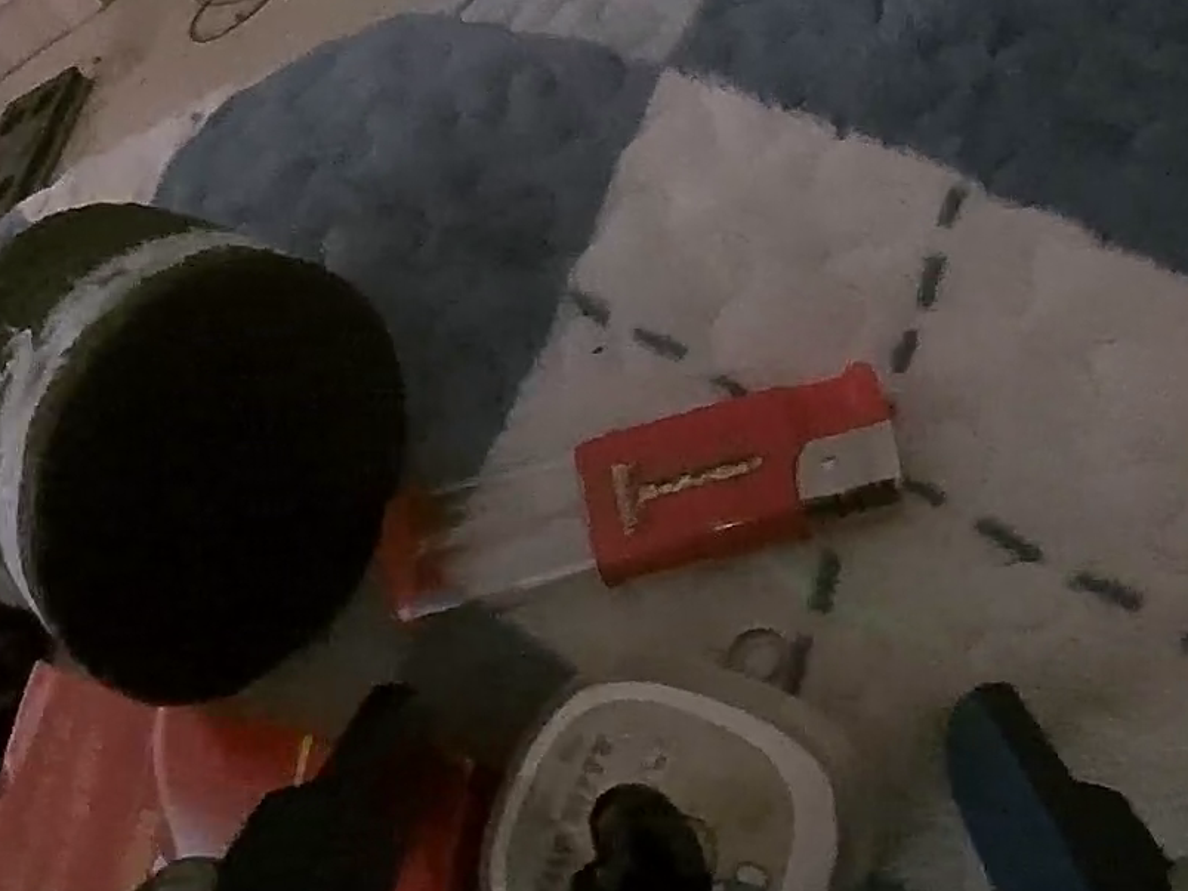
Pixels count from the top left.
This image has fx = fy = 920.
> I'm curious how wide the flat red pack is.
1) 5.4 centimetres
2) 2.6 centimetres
2
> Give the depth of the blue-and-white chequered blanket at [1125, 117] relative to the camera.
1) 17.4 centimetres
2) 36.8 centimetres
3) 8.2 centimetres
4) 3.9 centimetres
1
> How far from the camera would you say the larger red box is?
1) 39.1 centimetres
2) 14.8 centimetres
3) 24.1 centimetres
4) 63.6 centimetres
2
